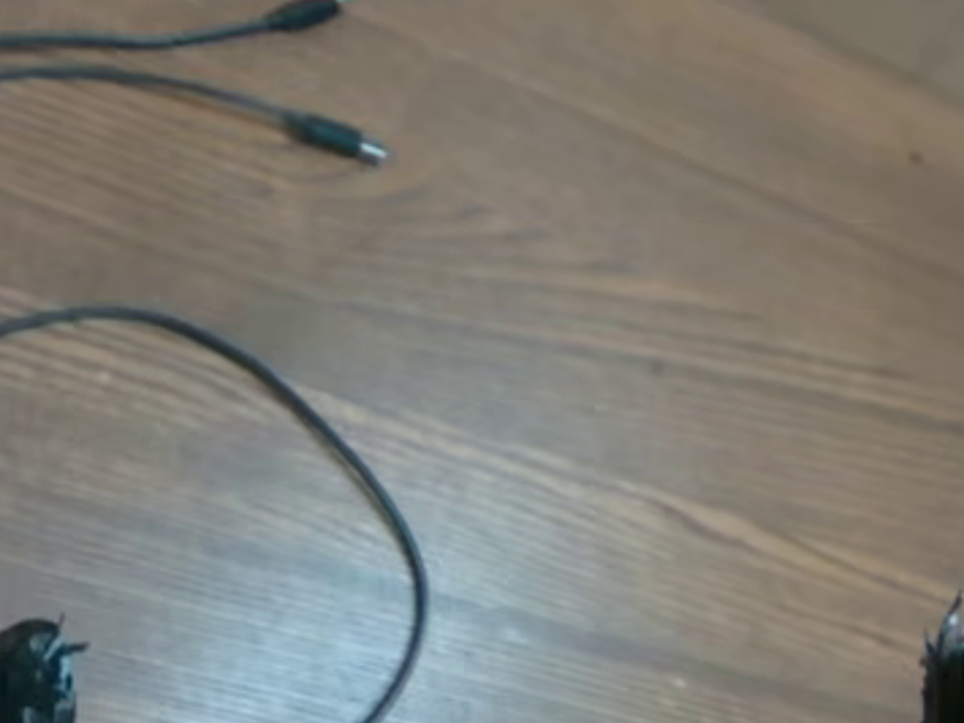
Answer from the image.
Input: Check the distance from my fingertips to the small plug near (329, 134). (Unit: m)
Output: ~0.367 m
